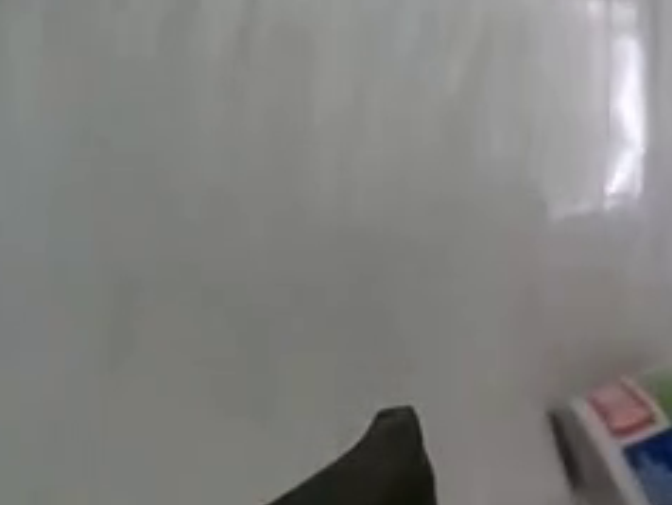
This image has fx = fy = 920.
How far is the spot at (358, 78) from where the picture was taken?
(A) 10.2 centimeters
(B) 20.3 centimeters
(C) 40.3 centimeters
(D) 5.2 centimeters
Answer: (B)
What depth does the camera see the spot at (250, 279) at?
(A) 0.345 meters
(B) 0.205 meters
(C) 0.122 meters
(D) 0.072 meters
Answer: (B)
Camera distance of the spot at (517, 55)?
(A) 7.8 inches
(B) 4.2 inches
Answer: (A)
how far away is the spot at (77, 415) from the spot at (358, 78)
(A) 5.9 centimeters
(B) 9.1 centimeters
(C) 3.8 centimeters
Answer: (B)
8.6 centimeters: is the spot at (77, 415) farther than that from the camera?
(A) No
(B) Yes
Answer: (B)
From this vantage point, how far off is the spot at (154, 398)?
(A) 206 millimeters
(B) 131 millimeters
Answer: (A)
